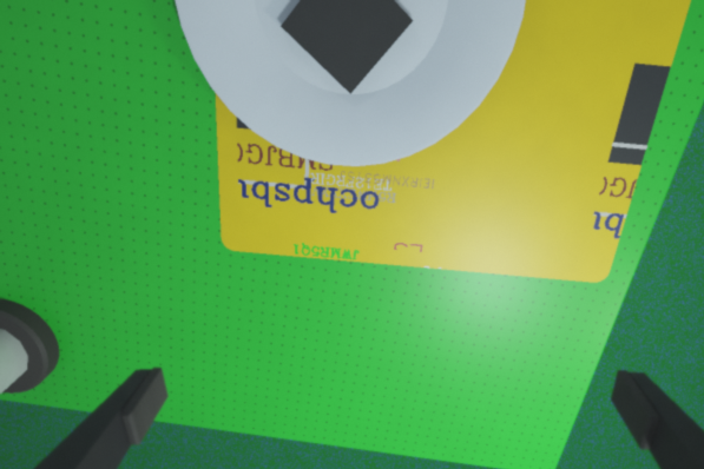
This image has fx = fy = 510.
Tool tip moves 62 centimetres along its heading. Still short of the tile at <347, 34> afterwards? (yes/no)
No.

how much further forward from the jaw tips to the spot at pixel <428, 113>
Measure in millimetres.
297 millimetres.

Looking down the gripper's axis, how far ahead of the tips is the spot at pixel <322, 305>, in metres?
0.305 metres.

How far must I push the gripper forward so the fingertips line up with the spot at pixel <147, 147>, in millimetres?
309 millimetres.

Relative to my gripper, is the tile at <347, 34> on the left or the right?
Left.

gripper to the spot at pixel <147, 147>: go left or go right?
Left.

